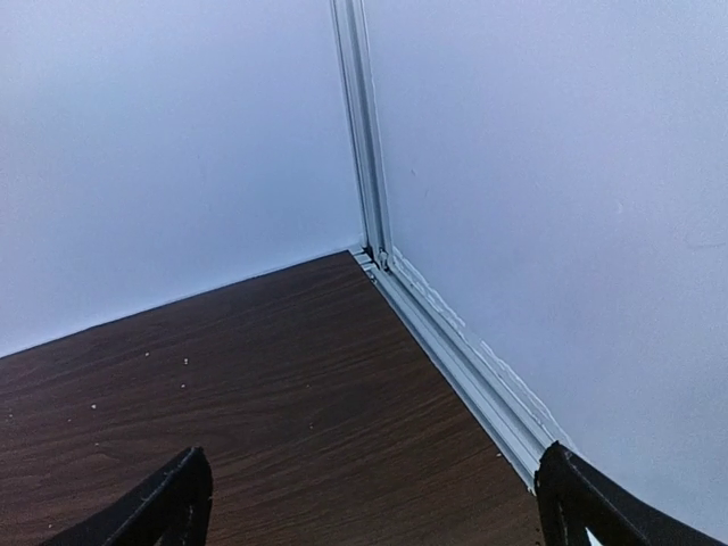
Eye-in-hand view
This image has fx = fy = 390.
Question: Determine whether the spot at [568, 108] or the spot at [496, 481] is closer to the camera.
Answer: The spot at [568, 108]

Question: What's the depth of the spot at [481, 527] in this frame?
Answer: 19.2 centimeters

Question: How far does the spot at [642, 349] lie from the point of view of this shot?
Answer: 16.9 centimeters

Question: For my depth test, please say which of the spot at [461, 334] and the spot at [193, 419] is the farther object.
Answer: The spot at [461, 334]

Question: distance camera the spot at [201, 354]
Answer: 36.2 centimeters

